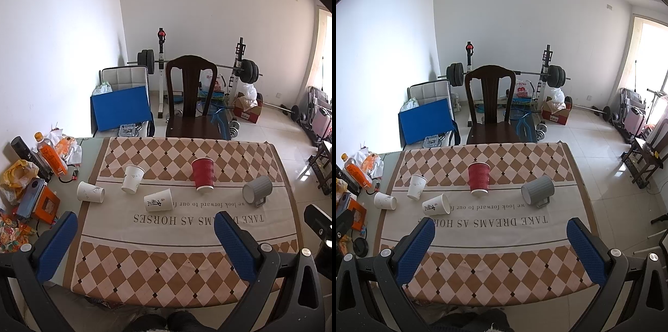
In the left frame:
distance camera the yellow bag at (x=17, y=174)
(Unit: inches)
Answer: Close to 19.5 in.
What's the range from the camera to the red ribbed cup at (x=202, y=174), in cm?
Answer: It's roughly 57.0 cm from the lens.
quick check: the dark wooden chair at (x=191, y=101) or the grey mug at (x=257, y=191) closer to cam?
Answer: That's the grey mug.
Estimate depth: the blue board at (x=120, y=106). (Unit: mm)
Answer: About 1265 mm.
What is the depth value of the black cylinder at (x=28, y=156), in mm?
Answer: Roughly 539 mm from the viewpoint.
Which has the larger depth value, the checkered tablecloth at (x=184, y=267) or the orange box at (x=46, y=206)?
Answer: Looks like the orange box.
